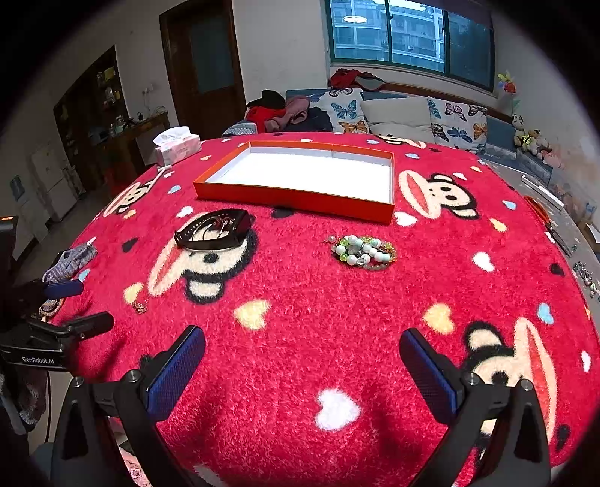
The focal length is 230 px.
Q1. Next: the spot at pixel column 337, row 389 or the spot at pixel column 460, row 130, which is closer to the camera?
[1] the spot at pixel column 337, row 389 [2] the spot at pixel column 460, row 130
A1. 1

Q2. Next: the spot at pixel column 150, row 252 or the spot at pixel column 326, row 161, which is closer to the camera?
[1] the spot at pixel column 326, row 161 [2] the spot at pixel column 150, row 252
A2. 2

Q3. Next: the spot at pixel column 182, row 109 or the spot at pixel column 257, row 73, which is closer to the camera?
[1] the spot at pixel column 182, row 109 [2] the spot at pixel column 257, row 73
A3. 2

Q4. Camera-to-spot at pixel column 443, row 368 range?
[1] 69 millimetres [2] 42 millimetres
A4. 1

Q5. Give an estimate of the distance between the spot at pixel column 443, row 368 and the spot at pixel column 326, row 161.
[1] 730 millimetres [2] 397 millimetres
A5. 2

